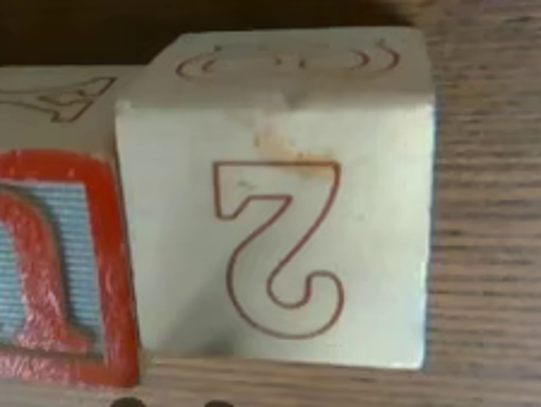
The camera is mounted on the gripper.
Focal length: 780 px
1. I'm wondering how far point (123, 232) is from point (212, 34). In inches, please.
roughly 1.3 in
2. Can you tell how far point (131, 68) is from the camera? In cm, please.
Point (131, 68) sits about 10.3 cm away.
